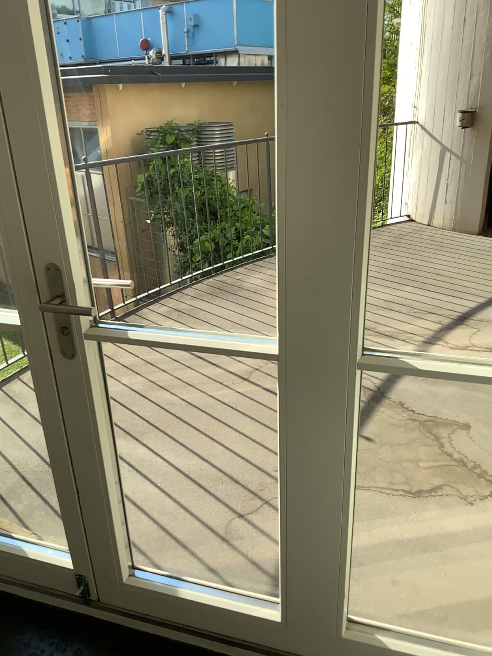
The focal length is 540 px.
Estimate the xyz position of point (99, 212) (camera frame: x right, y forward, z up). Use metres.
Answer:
(-0.73, 2.71, 0.56)

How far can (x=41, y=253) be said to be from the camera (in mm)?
1193

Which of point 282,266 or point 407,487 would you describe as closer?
point 282,266

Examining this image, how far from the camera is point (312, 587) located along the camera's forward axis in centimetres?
135

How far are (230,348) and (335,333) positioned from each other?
0.24 metres

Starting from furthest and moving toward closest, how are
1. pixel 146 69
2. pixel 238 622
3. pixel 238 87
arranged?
pixel 238 87, pixel 146 69, pixel 238 622

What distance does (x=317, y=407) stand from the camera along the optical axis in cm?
114

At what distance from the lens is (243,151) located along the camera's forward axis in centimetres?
409

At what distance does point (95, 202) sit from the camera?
2652 mm

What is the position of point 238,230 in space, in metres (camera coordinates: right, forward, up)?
(-0.07, 4.17, 0.73)

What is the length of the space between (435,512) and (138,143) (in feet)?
7.61

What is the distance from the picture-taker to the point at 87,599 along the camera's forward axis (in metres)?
1.64

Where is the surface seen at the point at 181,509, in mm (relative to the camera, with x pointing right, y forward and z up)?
(-242, 2029, -685)

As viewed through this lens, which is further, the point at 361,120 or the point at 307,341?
the point at 307,341

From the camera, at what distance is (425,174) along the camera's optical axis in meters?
2.15

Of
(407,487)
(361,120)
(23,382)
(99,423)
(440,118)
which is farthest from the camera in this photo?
(23,382)

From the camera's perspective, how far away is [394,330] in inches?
93.5

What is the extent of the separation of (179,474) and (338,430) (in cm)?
124

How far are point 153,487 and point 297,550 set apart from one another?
974 mm

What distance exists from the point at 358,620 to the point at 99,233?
2056 millimetres

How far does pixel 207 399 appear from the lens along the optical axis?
8.72 feet

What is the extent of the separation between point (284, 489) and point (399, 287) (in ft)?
4.36

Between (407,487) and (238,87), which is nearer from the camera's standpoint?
(407,487)
